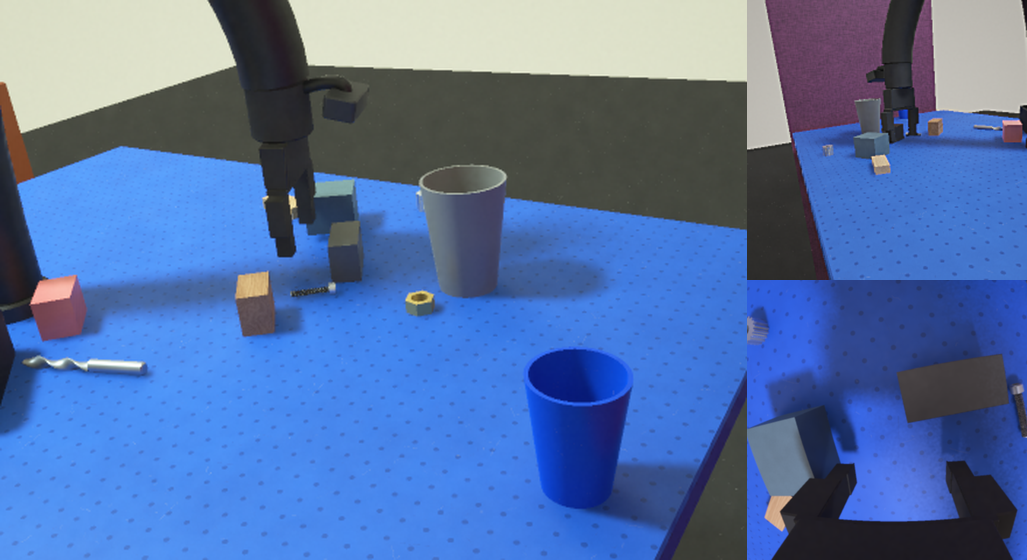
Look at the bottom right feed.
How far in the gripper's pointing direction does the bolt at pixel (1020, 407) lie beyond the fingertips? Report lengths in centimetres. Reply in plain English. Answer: In the gripper's forward direction, the gap from the tips to the bolt at pixel (1020, 407) measures 0.8 centimetres.
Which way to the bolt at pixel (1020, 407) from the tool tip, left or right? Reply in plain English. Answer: The side of the gripper that the bolt at pixel (1020, 407) is on is the right.
